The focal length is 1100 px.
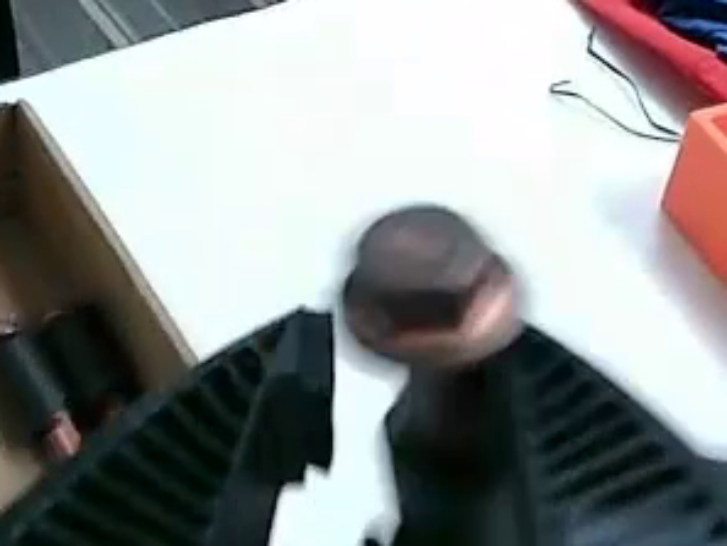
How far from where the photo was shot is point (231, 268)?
1.367 feet

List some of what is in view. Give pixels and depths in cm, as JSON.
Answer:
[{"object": "bolt", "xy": [432, 280], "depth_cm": 12.1}, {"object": "sleeve", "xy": [456, 510], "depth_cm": 14.1}]

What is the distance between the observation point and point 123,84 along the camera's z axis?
483mm

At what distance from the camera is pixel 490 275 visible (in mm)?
123

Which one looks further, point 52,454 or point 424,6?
point 424,6

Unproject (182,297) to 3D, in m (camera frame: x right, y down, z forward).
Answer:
(-0.066, 0.009, 0.406)

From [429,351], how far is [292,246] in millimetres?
307

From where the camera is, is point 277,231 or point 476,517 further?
point 277,231

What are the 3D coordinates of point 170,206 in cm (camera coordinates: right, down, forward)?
(-7.6, -2.6, 43.6)

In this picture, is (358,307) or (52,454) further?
(52,454)

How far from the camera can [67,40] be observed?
5.259 ft

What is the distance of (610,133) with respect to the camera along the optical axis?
48.1cm

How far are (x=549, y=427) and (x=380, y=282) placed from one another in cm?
2.5

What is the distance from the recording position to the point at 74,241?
1.259ft

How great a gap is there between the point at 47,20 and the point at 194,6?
21.7 cm

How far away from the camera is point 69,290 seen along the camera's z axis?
0.40m

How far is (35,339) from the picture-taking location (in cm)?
37.1

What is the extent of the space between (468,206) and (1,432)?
0.19 m
